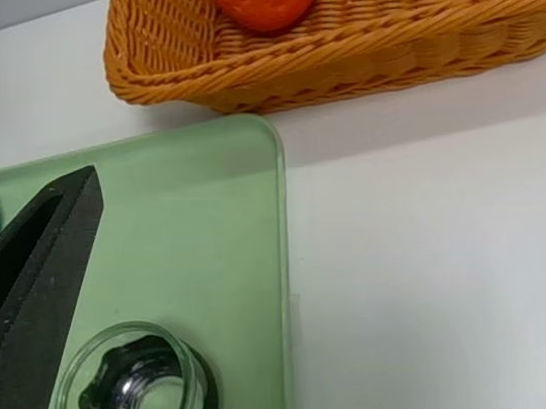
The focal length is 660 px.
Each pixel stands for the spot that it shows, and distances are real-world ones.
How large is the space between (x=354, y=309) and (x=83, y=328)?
17.3cm

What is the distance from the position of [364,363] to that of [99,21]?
370 millimetres

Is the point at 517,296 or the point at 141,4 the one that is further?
the point at 141,4

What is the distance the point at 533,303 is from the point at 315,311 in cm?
11.6

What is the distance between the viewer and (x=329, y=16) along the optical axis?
17.68 inches

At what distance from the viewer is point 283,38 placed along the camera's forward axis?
17.78 inches

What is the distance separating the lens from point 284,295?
0.376 metres

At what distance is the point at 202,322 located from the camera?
390mm

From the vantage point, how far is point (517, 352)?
1.061 ft

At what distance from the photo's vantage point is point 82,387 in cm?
36.5

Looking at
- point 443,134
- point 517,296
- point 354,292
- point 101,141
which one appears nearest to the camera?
point 517,296

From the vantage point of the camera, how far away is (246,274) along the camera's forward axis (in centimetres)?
39.5

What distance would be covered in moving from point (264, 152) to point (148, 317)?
12.7cm

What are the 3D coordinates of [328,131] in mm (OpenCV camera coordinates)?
(36, -47, 429)

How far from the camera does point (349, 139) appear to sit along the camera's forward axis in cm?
42.1

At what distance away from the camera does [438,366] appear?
333 millimetres

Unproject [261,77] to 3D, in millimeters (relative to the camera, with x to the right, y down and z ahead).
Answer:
(-6, -67, 352)

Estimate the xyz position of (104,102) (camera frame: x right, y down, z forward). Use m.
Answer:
(-0.128, -0.078, 0.511)

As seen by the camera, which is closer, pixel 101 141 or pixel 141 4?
pixel 141 4

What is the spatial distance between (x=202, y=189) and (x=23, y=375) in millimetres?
341

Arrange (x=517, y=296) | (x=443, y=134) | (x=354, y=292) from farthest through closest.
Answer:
1. (x=443, y=134)
2. (x=354, y=292)
3. (x=517, y=296)

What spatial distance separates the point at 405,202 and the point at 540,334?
0.107 m
